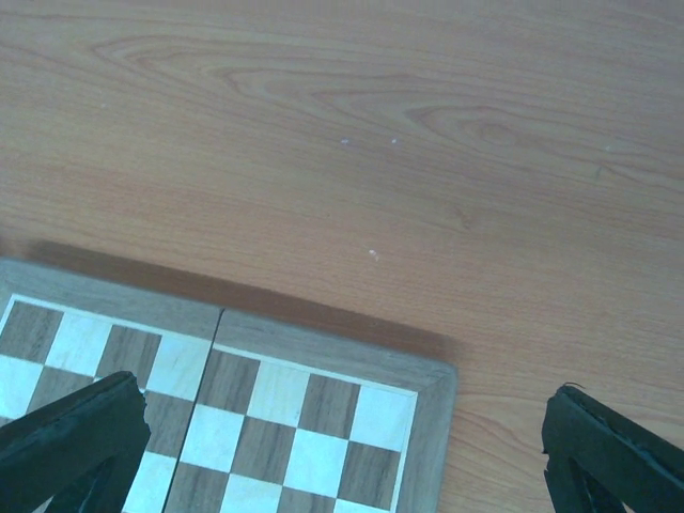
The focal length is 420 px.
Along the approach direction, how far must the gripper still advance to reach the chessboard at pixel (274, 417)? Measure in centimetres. Something like 9.9 cm.
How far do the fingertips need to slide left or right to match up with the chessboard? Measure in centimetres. For the chessboard: 4.1 cm to the left.
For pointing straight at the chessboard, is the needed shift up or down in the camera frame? Camera frame says down.
